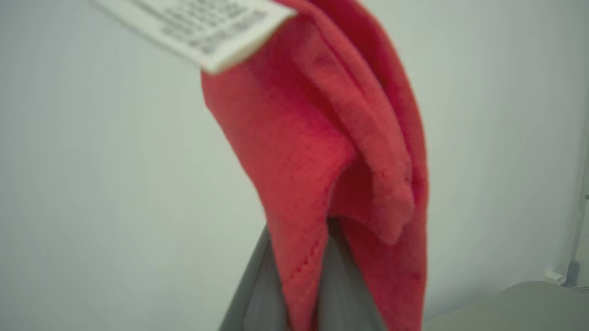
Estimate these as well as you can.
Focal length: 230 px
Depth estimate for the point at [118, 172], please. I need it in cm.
around 36.6 centimetres
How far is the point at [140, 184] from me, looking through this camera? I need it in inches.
around 14.8 inches
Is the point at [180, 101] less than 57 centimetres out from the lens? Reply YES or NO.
YES
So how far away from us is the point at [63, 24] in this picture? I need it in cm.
around 28.6 centimetres
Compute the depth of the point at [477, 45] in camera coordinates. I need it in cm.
around 43.0 centimetres
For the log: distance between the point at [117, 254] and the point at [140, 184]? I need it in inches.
around 5.3 inches
